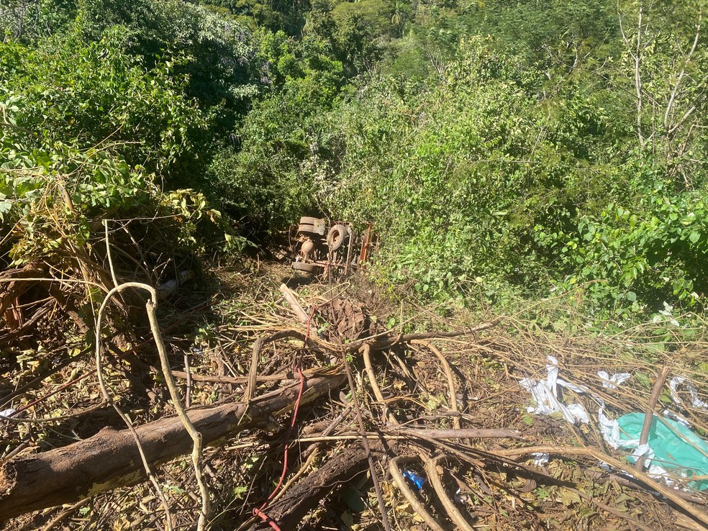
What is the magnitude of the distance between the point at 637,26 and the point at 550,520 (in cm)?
726

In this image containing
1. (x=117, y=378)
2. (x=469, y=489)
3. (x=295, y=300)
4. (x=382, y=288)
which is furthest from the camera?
(x=382, y=288)

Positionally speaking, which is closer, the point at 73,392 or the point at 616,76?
the point at 73,392

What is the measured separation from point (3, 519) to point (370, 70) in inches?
603

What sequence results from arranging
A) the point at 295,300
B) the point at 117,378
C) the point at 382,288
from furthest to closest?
the point at 382,288
the point at 295,300
the point at 117,378

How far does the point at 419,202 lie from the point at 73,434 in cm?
398

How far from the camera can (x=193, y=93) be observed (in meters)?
10.9

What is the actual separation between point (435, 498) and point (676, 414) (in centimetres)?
166

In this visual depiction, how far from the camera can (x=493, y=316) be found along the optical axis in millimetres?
4168

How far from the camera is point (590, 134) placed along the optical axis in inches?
244

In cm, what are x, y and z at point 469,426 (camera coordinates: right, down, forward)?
(80, 112, 314)

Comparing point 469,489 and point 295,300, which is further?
point 295,300

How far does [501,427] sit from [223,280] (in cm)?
307

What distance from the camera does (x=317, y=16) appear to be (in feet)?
55.2

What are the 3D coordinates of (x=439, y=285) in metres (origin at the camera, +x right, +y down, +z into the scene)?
(0.87, 0.20, 4.57)

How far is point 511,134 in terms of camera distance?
5.37 meters

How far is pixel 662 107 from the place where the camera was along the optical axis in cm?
638

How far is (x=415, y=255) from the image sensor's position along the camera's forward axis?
4.94 metres

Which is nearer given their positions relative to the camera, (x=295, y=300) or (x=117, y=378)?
(x=117, y=378)

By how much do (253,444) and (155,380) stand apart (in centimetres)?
93

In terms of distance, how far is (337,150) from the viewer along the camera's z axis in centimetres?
834

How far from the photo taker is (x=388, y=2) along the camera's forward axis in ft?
77.1

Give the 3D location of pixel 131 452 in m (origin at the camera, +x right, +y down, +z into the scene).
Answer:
(-1.06, 0.89, 2.16)
